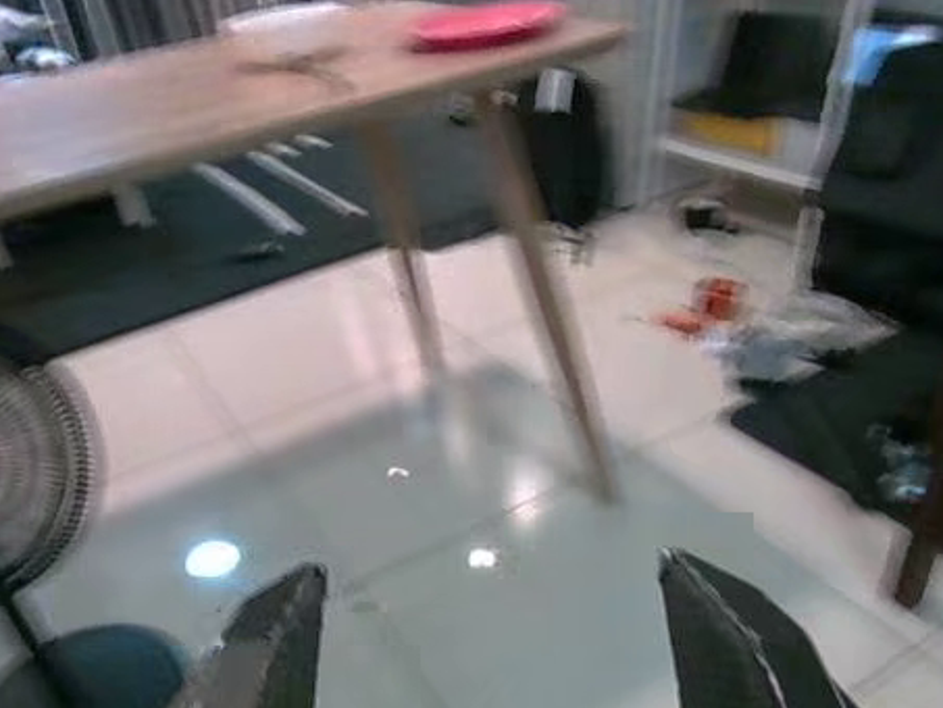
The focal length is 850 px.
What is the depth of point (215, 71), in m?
1.00
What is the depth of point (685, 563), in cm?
11.5
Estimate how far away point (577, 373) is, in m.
1.16
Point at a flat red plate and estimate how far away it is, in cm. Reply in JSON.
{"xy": [483, 21], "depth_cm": 95.7}
